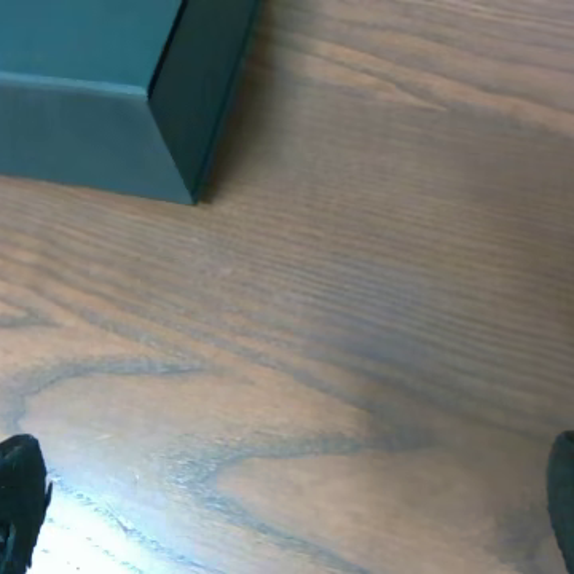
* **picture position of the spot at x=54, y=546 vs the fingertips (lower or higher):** lower
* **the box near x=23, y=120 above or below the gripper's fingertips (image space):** above
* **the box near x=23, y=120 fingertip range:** 20.3 cm
